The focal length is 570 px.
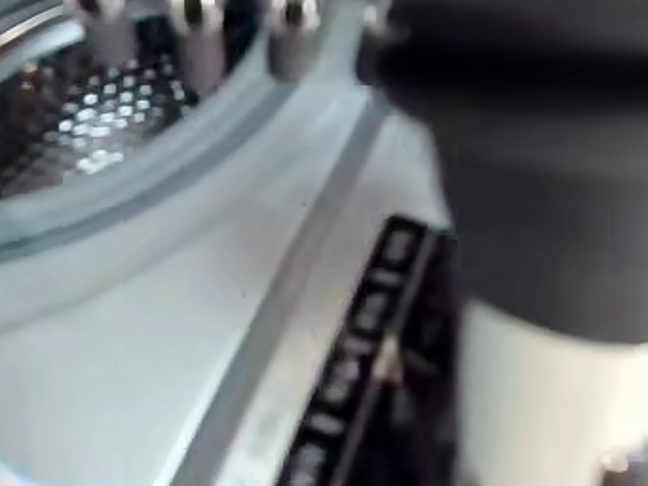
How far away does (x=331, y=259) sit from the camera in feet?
0.627

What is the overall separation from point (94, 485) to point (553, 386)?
14.6 cm

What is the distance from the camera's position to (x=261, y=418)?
0.543ft

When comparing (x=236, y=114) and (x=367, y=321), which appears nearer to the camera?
(x=367, y=321)

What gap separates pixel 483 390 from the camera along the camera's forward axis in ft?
0.228

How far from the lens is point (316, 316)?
0.591 ft

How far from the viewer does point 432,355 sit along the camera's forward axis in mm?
170

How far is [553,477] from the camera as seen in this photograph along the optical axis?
0.227ft

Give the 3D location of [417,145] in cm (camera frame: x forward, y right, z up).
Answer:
(21.0, 3.3, 3.6)

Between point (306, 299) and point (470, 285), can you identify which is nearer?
point (470, 285)

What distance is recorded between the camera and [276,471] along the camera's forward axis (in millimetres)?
157

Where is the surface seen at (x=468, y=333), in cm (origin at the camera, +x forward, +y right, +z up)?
(7.0, 1.7, -1.0)

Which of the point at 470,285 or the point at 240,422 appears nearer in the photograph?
the point at 470,285

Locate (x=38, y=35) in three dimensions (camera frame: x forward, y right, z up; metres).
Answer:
(0.449, -0.241, 0.176)

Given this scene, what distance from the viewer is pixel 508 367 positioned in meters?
0.065

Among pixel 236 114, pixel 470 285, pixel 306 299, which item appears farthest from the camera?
pixel 236 114

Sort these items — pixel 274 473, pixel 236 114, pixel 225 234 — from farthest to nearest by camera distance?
pixel 236 114 > pixel 225 234 > pixel 274 473

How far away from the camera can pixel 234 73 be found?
0.273m

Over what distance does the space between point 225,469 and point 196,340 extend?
4.2cm

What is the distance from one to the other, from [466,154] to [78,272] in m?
0.190

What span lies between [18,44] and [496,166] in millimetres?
501
